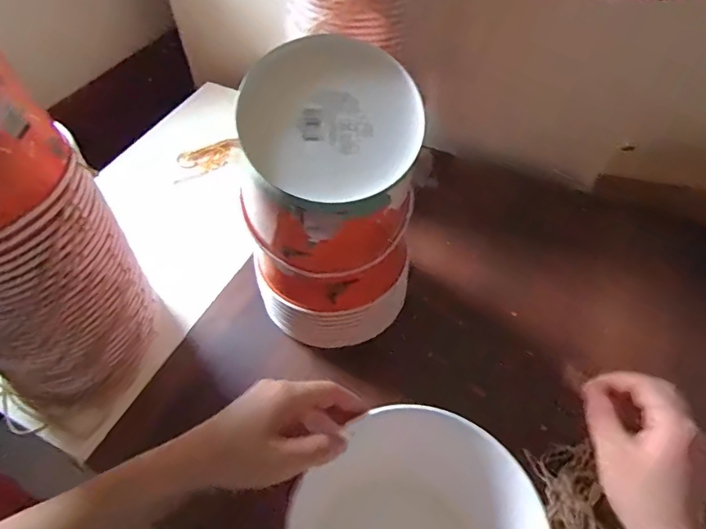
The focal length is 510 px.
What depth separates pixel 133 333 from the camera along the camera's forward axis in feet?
1.709

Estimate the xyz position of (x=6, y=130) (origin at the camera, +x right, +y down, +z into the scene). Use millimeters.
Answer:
(-231, -89, 339)

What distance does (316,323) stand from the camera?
1.696ft

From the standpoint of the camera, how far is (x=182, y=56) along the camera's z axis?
3.471 ft

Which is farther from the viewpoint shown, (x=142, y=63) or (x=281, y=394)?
(x=142, y=63)

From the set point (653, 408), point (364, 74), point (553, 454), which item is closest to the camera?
point (653, 408)

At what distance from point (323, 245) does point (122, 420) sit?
10.66 inches

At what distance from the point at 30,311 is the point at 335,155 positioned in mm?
282

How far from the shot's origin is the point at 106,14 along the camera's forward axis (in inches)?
35.28

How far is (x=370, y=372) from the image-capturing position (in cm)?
57.0

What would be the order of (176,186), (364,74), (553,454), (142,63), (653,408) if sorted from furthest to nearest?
(142,63)
(176,186)
(553,454)
(364,74)
(653,408)

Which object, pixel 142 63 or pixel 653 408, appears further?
pixel 142 63

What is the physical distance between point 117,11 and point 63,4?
4.07 inches

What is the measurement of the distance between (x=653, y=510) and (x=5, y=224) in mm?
465

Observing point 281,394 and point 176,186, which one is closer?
point 281,394

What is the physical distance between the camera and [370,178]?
1.145ft

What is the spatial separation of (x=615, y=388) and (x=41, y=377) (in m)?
0.477

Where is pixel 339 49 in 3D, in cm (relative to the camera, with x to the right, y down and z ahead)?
(-1.0, -15.8, 37.4)

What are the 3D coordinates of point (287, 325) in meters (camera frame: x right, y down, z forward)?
(-0.068, 0.064, 0.531)

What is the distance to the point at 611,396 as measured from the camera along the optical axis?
13.69 inches

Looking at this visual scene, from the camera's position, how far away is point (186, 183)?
73.0cm

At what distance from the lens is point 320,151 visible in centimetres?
35.5

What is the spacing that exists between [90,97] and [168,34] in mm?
202
